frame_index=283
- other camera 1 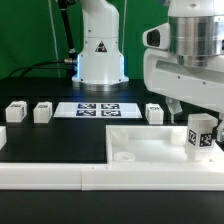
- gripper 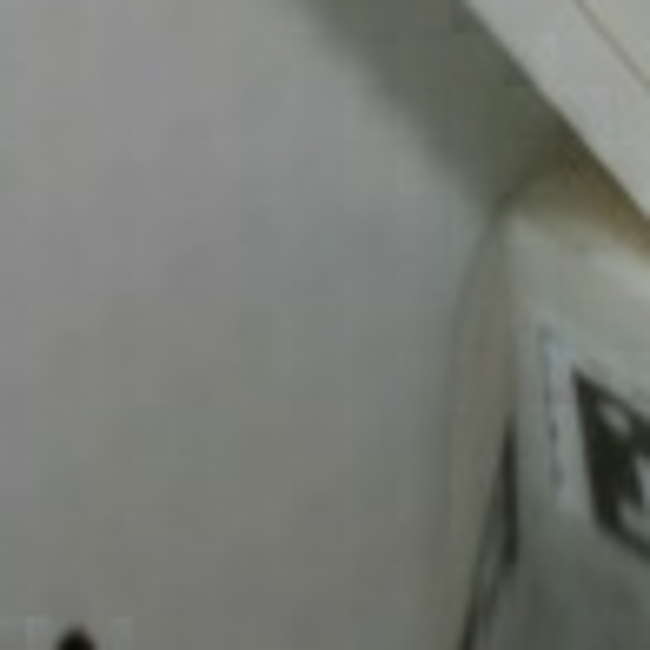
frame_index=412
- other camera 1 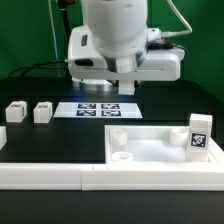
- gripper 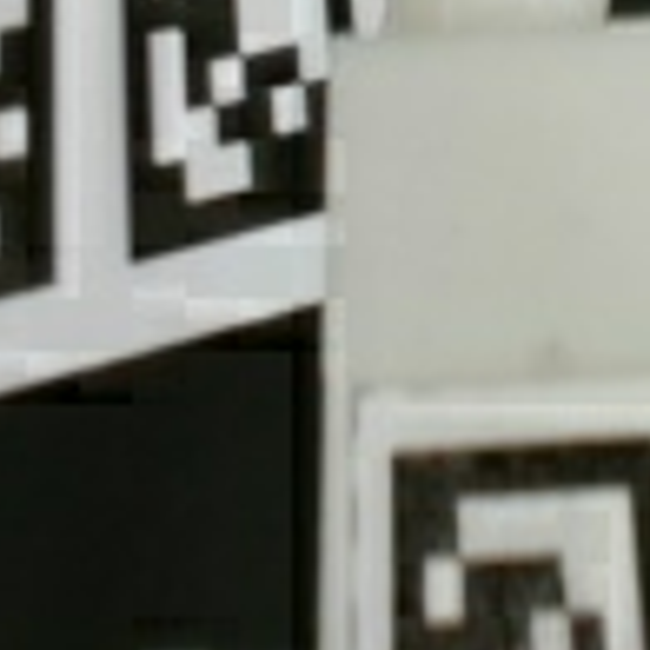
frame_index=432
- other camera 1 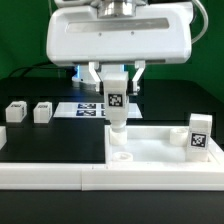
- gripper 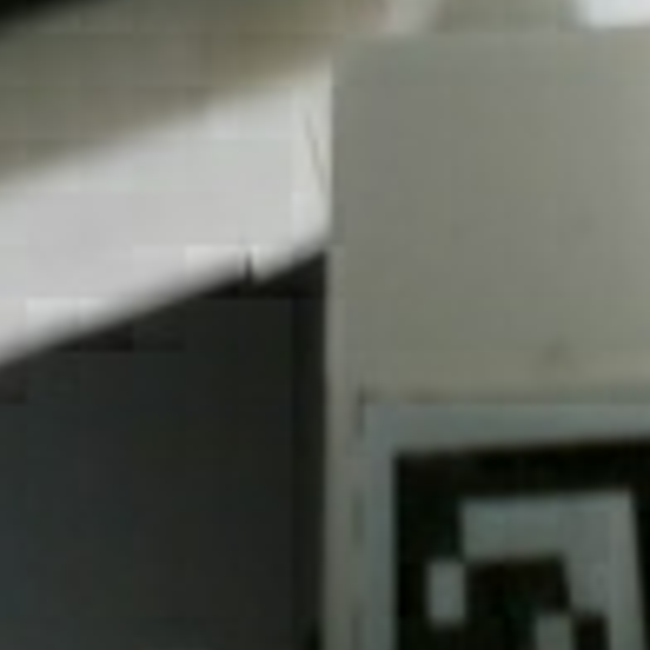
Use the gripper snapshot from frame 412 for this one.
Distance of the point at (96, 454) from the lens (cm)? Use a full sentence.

Along the camera's viewing axis, the point at (96, 454) is 20 cm out.

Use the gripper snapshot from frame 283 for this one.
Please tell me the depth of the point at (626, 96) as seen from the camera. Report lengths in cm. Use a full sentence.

From the lens, the point at (626, 96) is about 11 cm away.

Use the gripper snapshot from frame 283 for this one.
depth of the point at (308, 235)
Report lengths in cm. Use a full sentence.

The camera is separated from the point at (308, 235) by 15 cm.

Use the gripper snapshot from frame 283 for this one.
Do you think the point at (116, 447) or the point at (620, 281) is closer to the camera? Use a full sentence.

In the comparison between the point at (116, 447) and the point at (620, 281), the closer to the camera is the point at (620, 281).

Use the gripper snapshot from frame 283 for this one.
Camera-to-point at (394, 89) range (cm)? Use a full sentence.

Along the camera's viewing axis, the point at (394, 89) is 14 cm out.

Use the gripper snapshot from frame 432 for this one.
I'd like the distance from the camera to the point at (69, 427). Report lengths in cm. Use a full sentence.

Relative to the camera, the point at (69, 427) sits at a depth of 25 cm.

